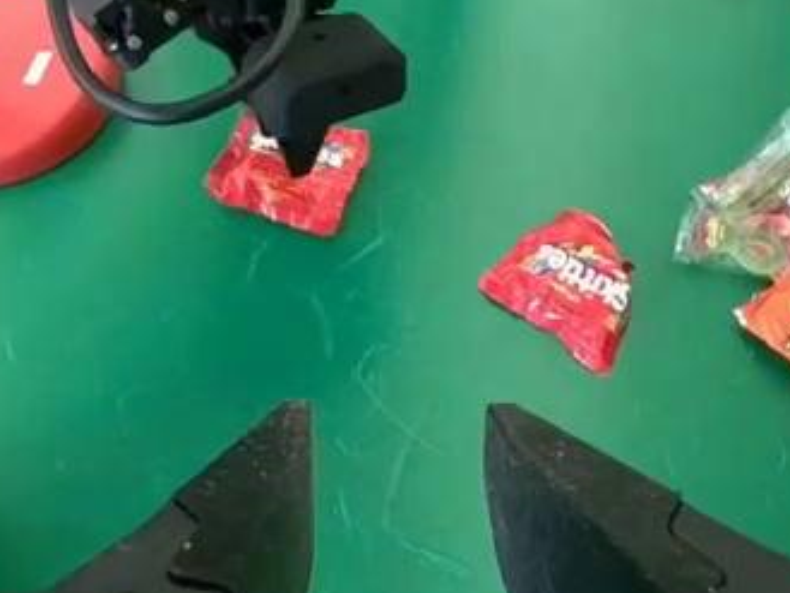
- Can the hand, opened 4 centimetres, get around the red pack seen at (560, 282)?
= no
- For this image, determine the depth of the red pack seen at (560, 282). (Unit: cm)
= 39.9
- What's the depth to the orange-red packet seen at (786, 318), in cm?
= 37.3
